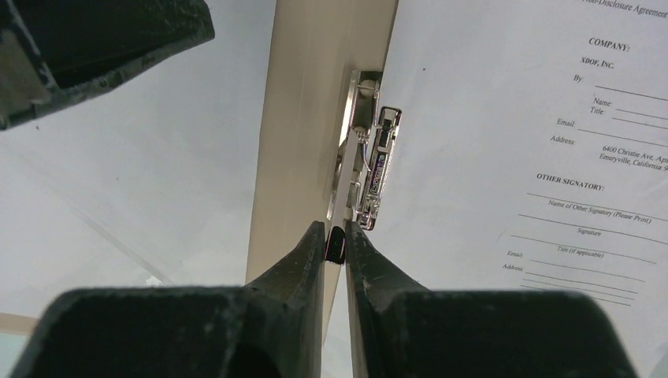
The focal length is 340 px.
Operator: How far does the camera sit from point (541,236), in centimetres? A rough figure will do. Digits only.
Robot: 20
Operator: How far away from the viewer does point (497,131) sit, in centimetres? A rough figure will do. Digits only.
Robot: 18
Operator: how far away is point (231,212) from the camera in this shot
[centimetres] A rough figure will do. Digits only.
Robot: 20
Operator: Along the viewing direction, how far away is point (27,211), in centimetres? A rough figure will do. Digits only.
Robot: 20
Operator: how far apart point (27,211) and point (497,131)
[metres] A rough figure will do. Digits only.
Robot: 0.27
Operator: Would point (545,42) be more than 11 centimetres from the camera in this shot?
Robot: yes
